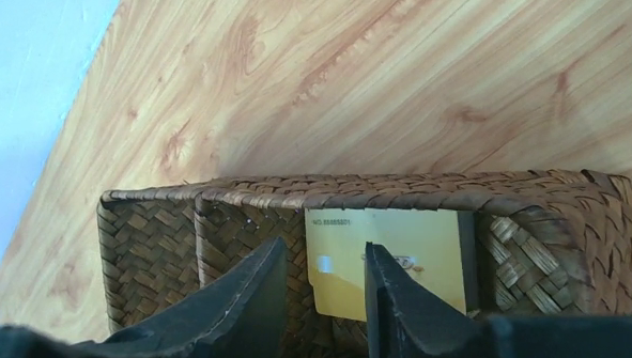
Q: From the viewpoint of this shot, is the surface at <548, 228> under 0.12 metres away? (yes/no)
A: yes
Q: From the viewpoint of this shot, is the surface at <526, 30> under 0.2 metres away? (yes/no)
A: yes
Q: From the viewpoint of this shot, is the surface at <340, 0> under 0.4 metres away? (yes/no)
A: yes
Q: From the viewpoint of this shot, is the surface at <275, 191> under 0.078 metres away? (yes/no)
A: no
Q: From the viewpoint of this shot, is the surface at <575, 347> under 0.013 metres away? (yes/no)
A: no
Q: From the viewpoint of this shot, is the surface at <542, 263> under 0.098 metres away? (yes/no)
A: no
